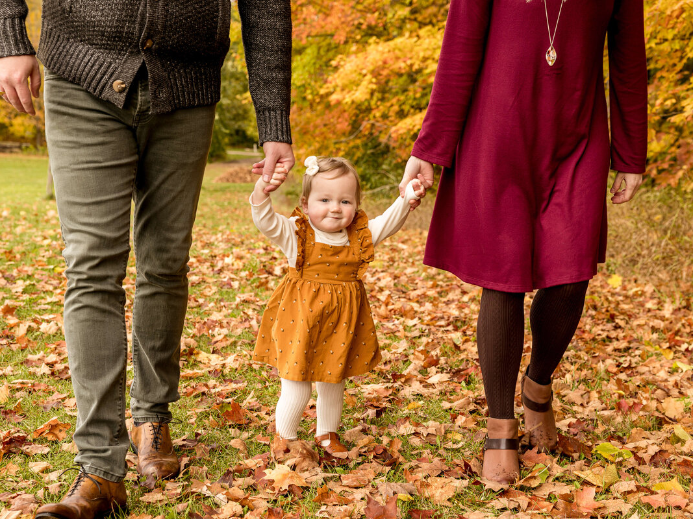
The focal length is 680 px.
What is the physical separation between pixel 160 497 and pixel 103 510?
0.78 ft

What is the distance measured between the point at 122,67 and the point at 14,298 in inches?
147

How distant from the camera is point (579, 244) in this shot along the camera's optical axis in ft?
7.69

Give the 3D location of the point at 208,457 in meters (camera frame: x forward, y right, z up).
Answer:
(2.67, -0.54, -0.78)

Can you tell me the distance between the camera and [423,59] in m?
9.20

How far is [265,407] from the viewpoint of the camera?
3.28 meters

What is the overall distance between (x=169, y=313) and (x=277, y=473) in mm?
703

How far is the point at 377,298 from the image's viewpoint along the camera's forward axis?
19.4 feet

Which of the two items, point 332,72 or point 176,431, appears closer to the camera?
point 176,431

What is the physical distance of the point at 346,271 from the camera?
2650 mm

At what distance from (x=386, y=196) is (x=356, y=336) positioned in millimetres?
10531

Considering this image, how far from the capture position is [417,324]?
16.4ft

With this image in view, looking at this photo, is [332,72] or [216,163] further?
[216,163]

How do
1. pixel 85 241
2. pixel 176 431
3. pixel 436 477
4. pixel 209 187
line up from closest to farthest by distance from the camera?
pixel 85 241 < pixel 436 477 < pixel 176 431 < pixel 209 187

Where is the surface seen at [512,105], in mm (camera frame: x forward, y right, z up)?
(2376, 579, 537)

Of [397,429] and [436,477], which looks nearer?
[436,477]

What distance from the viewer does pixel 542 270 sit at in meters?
2.43

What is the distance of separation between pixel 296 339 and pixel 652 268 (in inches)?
204

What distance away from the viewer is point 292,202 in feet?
56.1

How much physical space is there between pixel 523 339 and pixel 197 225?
988 centimetres

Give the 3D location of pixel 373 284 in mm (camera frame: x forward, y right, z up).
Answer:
(6547, 255, -240)

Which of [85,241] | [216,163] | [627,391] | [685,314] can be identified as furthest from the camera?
[216,163]

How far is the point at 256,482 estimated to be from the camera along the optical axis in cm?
244
